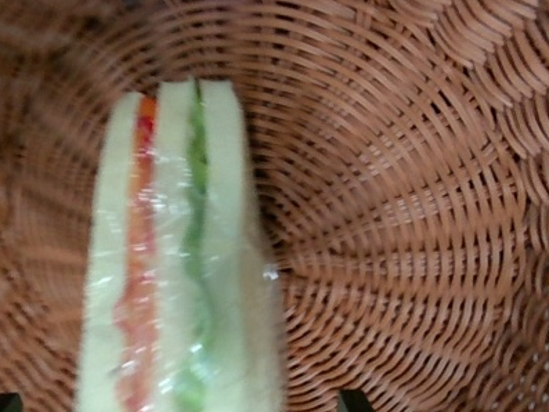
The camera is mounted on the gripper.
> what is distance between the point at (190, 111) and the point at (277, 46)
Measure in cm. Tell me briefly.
The estimated distance from the point at (277, 46) to the point at (190, 111) is 4.8 centimeters.
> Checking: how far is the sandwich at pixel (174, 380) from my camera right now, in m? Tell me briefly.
The range from the camera to the sandwich at pixel (174, 380) is 0.149 meters.
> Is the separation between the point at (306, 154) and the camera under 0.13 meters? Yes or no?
No
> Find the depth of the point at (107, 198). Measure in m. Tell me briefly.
From the viewpoint of this photo, the point at (107, 198) is 0.163 meters away.
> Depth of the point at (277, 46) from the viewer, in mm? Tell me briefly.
From where the picture was taken, the point at (277, 46) is about 199 millimeters away.
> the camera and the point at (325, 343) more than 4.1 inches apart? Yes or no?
Yes
